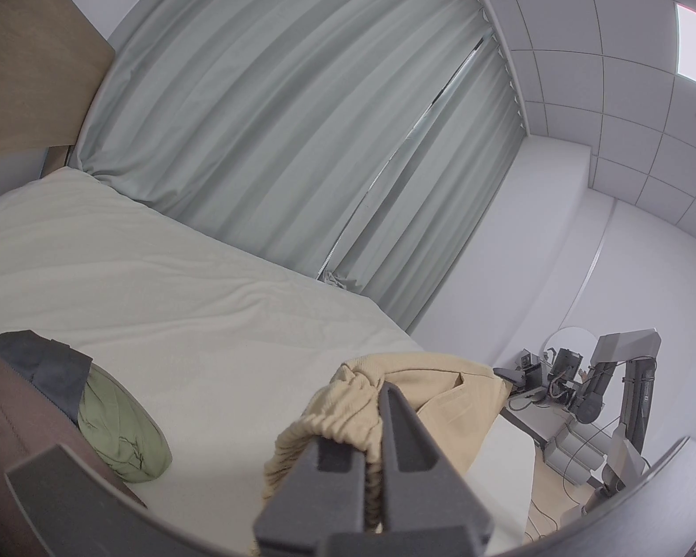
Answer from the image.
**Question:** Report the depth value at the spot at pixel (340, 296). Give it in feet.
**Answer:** roughly 4.7 feet

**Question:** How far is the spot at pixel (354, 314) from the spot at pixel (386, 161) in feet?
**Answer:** roughly 3.1 feet

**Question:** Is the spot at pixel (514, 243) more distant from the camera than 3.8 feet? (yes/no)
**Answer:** yes

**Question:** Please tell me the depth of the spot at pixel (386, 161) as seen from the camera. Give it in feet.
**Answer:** roughly 4.2 feet

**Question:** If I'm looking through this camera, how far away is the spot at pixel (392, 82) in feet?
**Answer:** roughly 3.4 feet

